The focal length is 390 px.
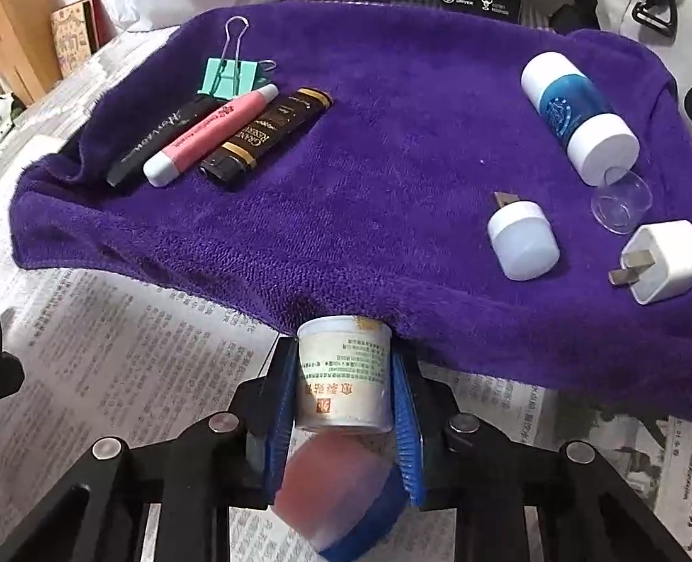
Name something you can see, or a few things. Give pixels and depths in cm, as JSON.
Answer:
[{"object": "purple towel", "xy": [398, 175], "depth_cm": 16.9}, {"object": "small jar", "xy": [344, 369], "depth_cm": 10.1}]

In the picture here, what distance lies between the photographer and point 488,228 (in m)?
0.14

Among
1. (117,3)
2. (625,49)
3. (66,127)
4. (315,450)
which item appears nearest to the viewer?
(315,450)

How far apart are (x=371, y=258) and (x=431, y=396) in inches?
2.70

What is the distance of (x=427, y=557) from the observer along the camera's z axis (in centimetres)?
9.7

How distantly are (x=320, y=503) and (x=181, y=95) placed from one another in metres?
0.24

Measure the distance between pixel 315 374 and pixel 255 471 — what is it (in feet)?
0.12

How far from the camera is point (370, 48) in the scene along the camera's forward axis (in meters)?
0.22

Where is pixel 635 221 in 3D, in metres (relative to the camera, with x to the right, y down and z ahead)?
(0.136, -0.025, 0.144)

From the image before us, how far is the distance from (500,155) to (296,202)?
10.2 cm

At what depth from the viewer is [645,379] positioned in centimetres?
9.2

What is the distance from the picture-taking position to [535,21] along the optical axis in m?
0.28

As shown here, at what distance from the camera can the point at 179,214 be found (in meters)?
0.17

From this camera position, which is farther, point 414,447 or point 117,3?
point 117,3

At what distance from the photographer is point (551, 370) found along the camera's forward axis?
0.347ft

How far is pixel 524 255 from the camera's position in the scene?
126 mm

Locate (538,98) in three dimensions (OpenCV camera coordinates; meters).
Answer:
(0.103, -0.095, 0.171)

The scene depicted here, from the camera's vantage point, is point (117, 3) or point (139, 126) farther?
point (117, 3)
